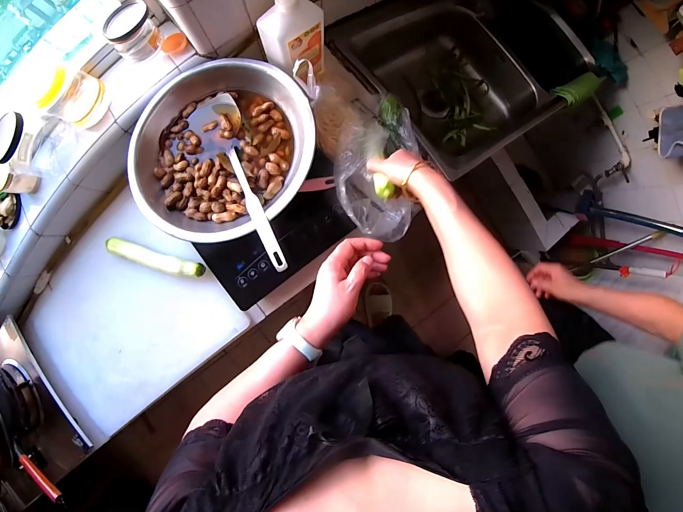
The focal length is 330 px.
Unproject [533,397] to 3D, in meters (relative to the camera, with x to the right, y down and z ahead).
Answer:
(0.171, 0.118, 0.234)

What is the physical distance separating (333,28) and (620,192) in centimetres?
123.8

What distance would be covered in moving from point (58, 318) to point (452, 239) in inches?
35.19

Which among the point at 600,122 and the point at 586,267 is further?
the point at 586,267

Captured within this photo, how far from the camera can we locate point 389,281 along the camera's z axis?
138.8 cm

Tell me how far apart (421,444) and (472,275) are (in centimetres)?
21.1

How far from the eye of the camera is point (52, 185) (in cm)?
47.5

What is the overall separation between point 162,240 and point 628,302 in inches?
38.83

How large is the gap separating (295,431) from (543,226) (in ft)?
4.34

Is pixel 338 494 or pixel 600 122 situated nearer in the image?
pixel 338 494

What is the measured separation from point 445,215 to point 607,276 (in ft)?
4.36

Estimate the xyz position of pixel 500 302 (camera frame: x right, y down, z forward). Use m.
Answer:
(0.181, 0.049, 0.342)

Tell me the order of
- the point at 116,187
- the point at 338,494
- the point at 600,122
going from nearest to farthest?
the point at 338,494, the point at 116,187, the point at 600,122

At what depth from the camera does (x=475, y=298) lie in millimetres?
364

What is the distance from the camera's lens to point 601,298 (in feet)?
1.80

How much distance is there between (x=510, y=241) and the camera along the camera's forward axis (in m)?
1.57

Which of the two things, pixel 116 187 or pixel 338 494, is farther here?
pixel 116 187

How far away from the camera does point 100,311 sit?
2.000ft

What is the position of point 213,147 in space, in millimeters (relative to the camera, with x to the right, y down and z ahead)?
(-230, -202, 549)

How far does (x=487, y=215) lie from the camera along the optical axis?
164.7 cm

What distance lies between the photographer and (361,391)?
297 millimetres

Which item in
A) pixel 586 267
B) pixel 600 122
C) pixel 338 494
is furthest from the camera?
pixel 586 267

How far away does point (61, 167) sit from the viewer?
0.47 meters
